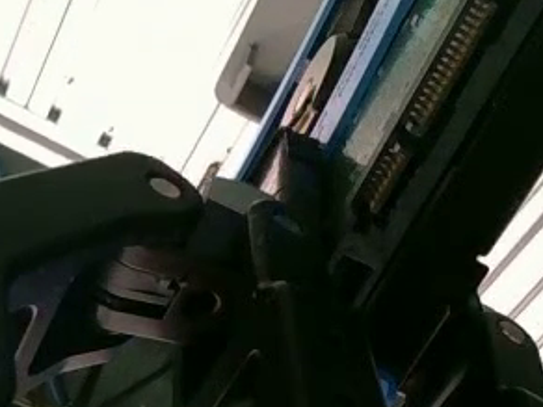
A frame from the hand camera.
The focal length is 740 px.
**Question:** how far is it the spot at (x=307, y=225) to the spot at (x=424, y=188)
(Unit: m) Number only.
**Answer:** 0.021

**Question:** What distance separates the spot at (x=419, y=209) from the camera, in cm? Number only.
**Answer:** 11.3

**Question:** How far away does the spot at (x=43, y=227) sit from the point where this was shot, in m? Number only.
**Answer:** 0.092

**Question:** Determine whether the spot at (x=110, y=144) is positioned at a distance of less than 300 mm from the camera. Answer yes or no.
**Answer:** no

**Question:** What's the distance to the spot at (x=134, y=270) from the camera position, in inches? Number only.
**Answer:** 4.2

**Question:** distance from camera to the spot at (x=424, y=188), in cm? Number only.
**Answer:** 11.3

